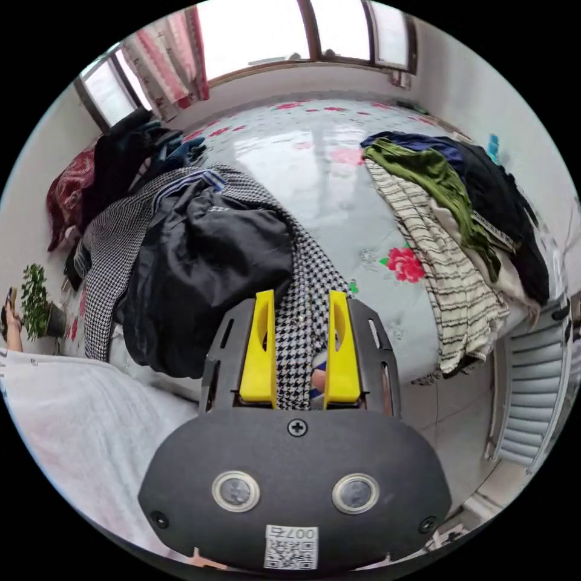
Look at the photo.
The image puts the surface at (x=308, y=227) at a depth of 34 cm.
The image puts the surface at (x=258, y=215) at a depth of 28 cm.
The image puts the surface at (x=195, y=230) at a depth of 26 cm.
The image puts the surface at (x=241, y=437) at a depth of 4 cm.
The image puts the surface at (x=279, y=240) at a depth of 27 cm.
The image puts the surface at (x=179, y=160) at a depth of 42 cm.
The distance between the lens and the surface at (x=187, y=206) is 30 cm.
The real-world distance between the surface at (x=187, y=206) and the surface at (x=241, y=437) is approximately 41 cm.
